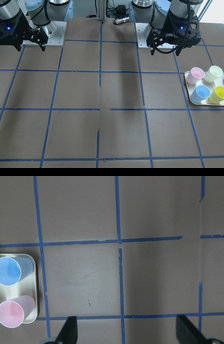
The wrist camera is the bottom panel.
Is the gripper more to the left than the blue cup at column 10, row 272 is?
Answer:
No
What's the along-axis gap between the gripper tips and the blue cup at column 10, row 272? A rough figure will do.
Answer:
About 0.31 m along the axis.
